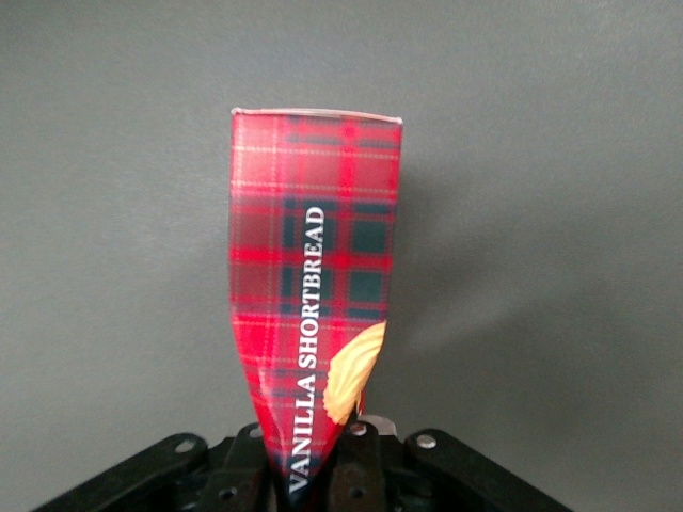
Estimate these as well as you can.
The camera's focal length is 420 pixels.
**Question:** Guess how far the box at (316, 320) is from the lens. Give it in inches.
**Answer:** 4.0 inches.

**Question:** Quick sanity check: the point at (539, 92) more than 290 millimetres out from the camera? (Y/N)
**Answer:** N.

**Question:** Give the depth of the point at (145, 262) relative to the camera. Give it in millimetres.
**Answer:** 216 millimetres.

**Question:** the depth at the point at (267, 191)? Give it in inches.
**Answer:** 3.9 inches.

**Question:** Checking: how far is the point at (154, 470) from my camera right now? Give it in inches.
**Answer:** 3.9 inches.

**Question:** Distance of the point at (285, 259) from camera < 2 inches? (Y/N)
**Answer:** N.

